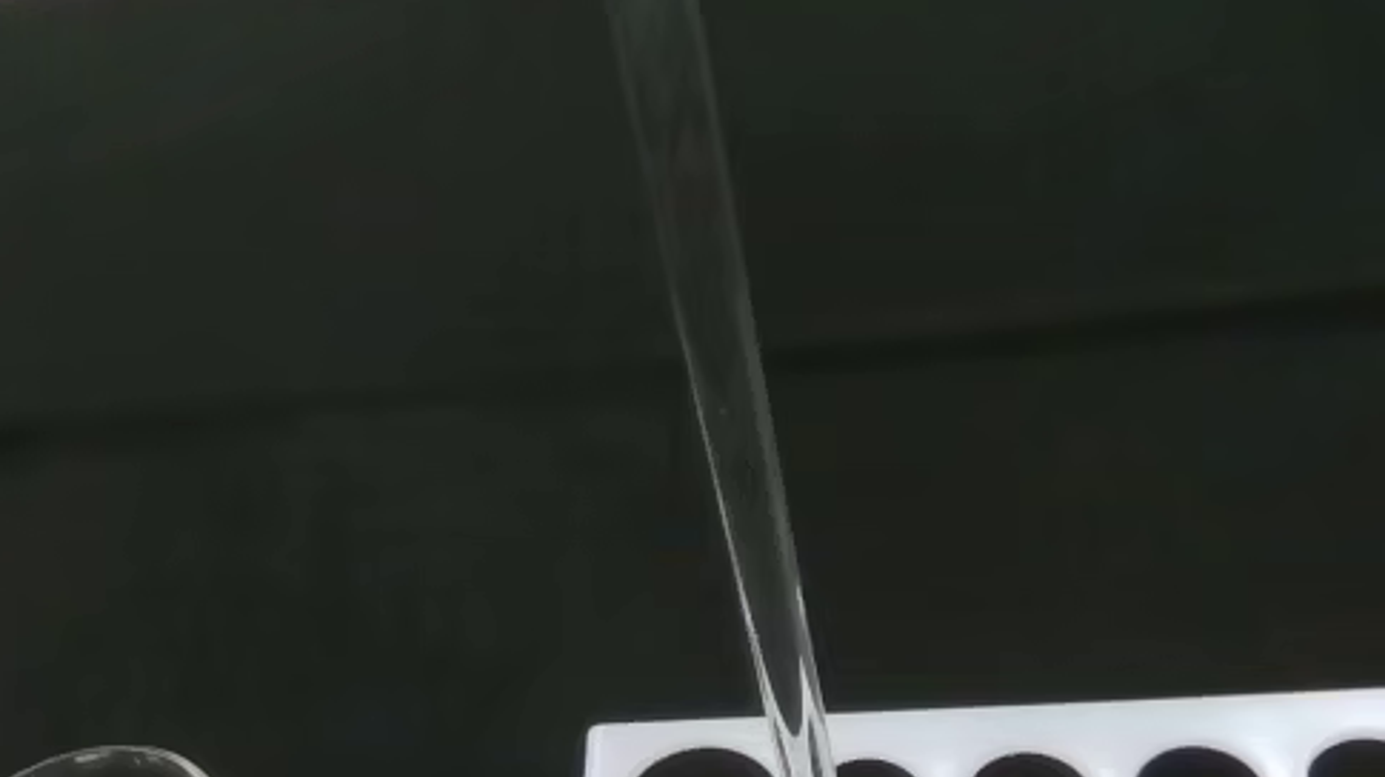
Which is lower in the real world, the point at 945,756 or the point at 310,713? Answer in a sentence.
The point at 310,713 is lower.
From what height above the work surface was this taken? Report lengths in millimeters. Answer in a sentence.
It's 359 mm up.
